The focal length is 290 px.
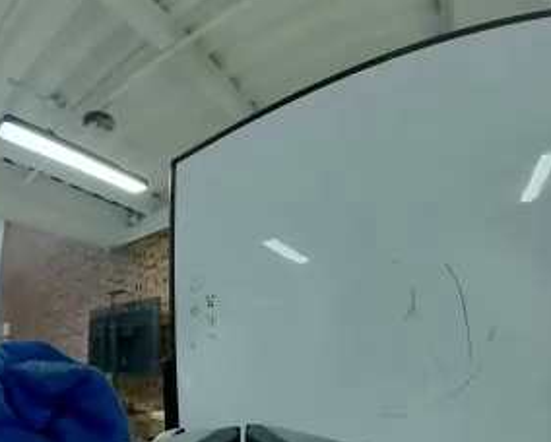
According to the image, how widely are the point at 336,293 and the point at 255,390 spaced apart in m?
0.23

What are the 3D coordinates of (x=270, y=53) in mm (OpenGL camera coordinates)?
(-16, 1053, -1815)

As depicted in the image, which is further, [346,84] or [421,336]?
[346,84]

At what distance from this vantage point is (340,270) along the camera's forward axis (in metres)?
0.48

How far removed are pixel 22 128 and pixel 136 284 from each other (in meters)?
2.06

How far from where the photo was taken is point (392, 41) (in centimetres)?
174.1

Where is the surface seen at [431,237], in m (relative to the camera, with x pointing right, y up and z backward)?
(0.237, -0.017, -0.431)

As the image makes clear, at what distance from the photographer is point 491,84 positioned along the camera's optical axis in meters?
0.45

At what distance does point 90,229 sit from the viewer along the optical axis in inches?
121.38

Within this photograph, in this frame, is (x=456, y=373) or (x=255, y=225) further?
(x=255, y=225)

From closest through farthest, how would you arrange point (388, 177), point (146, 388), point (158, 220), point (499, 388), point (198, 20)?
point (499, 388)
point (388, 177)
point (198, 20)
point (146, 388)
point (158, 220)

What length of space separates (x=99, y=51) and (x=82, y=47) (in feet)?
0.35

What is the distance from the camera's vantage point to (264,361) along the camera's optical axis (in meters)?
0.49

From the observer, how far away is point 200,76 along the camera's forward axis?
1849 mm

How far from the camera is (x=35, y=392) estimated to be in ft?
0.34

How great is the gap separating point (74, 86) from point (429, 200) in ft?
7.37

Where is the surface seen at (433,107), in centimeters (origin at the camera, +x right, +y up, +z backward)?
(27.0, 20.3, -49.1)

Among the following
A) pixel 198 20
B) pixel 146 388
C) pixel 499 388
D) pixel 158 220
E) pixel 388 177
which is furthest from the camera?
pixel 158 220

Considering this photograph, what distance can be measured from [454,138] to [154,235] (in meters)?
3.24

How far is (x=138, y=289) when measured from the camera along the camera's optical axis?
299.5 centimetres

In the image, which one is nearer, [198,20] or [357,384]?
[357,384]

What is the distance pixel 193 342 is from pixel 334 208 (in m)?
0.39

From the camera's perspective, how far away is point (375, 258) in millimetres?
460
